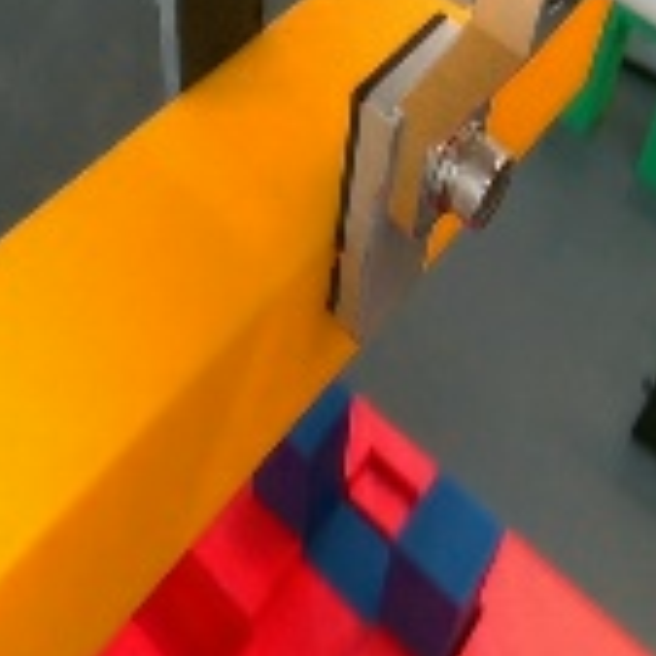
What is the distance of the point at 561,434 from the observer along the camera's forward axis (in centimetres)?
44.1

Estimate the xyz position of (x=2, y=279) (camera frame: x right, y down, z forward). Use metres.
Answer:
(-0.056, -0.006, 0.126)

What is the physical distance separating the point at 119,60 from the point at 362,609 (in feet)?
0.956

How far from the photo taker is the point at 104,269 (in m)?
0.131

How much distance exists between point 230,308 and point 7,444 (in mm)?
41

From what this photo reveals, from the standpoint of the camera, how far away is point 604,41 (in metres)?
0.529

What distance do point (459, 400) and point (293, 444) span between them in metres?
0.172

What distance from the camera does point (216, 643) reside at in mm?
337

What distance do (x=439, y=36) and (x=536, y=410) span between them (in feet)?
1.125

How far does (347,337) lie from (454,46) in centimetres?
5.5

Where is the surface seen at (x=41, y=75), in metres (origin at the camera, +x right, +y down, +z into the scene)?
(-0.168, -0.111, 0.432)

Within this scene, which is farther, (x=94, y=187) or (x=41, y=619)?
(x=94, y=187)

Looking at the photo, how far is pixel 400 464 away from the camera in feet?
1.176

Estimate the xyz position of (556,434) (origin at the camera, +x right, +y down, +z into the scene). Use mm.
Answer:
(126, 45, 440)

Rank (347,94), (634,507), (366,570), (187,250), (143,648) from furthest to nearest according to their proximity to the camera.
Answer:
(634,507)
(366,570)
(143,648)
(347,94)
(187,250)

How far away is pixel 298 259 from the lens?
0.456 ft

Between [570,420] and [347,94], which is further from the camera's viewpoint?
[570,420]

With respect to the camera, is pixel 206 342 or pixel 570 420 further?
pixel 570 420

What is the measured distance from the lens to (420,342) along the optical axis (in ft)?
1.528

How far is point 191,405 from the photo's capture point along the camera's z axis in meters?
0.125

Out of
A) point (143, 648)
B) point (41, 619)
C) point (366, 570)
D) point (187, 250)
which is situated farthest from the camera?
point (366, 570)

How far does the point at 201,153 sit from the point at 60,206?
0.029m

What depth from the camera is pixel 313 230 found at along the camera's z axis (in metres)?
0.143
